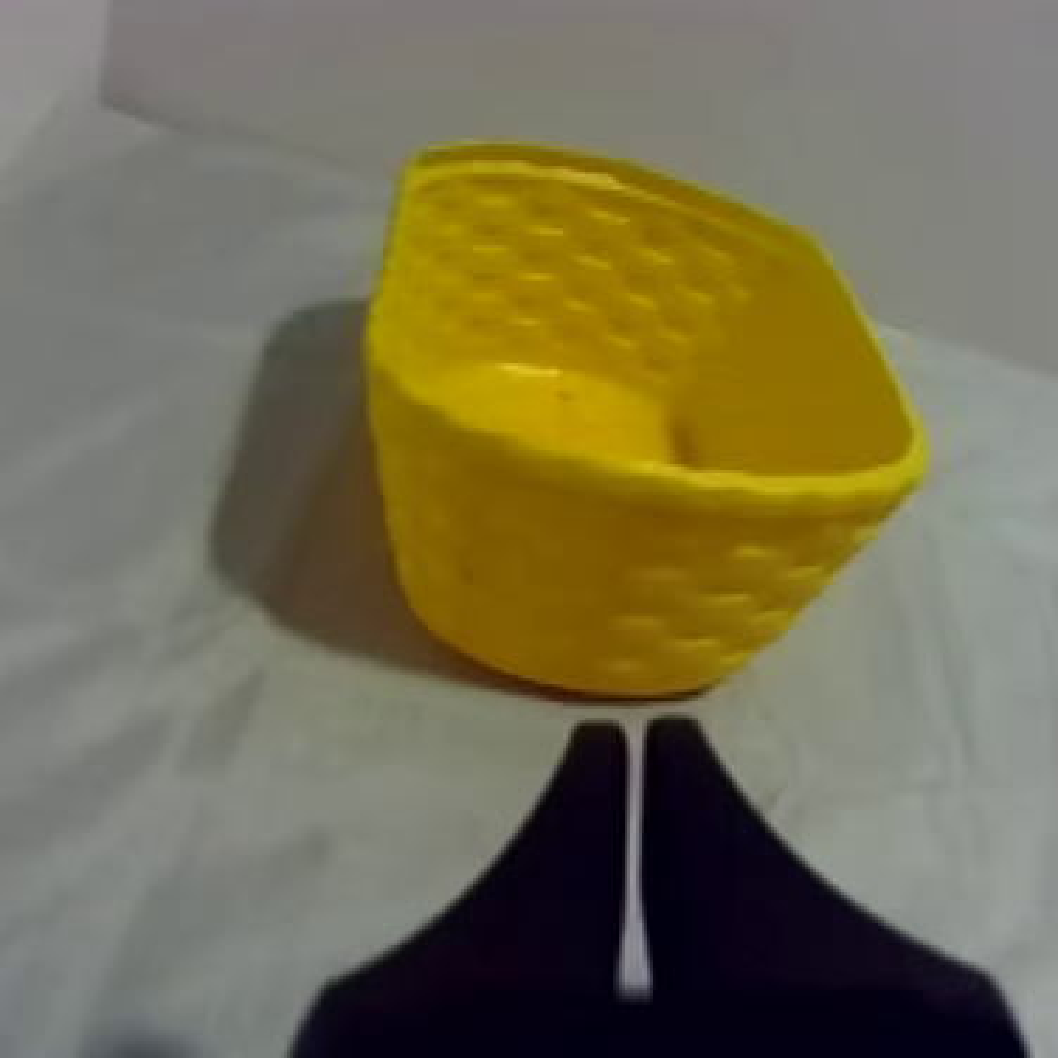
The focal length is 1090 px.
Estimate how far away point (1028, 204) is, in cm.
64.9
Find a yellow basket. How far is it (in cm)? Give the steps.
Pixel: (592, 524)
Edge pixels: (369, 374), (901, 495)
Span in the image = √((901 − 369)² + (495 − 374)²) = 546 px
True span ≈ 16.4 cm
Depth = focal length × true span / span in the image = 1090 × 16.4 / 546 = 32.7 cm
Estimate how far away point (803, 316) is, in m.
0.463
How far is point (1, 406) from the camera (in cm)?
41.1
